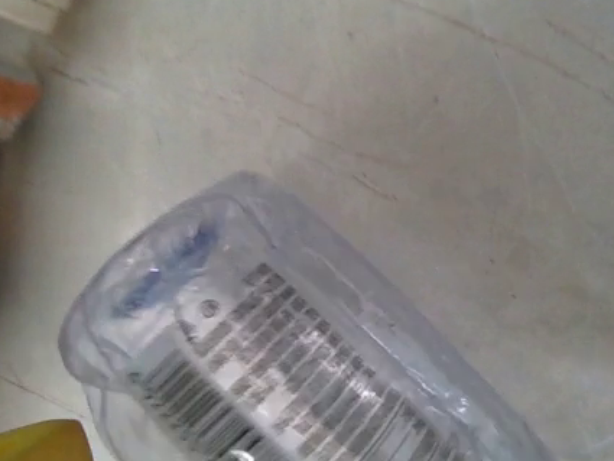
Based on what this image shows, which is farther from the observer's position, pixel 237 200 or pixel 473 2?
pixel 237 200

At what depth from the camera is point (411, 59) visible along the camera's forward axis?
4.33 inches

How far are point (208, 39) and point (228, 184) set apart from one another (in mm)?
30

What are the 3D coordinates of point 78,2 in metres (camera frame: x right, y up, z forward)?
(-0.048, 0.049, 0.125)

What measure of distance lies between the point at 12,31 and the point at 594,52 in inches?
4.31

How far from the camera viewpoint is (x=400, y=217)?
117mm

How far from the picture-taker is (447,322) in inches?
4.69

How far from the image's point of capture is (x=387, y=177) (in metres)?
0.116

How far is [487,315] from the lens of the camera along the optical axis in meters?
0.116

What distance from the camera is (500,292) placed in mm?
115

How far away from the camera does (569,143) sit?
0.106 metres

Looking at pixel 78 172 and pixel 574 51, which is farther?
pixel 78 172

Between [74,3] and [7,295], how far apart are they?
72mm

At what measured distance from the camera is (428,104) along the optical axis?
111 mm

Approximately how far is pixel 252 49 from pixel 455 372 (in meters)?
0.081

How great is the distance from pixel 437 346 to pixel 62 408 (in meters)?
0.096

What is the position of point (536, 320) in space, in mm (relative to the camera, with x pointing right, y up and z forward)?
(48, -19, 114)

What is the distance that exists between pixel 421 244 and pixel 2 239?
0.100m

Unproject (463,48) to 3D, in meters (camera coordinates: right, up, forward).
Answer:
(0.030, 0.035, 0.107)

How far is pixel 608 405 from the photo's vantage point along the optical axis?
114mm
